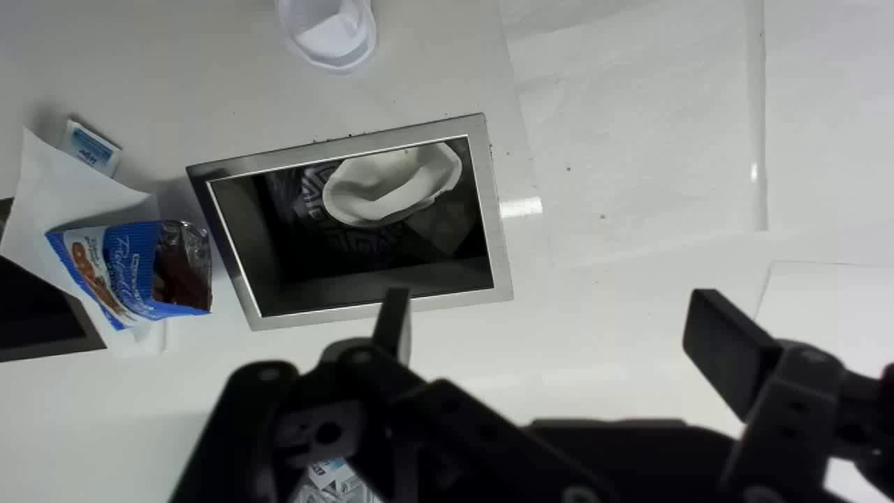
Tell me how wide the blue packet @ (137,264) is.
9.7 cm
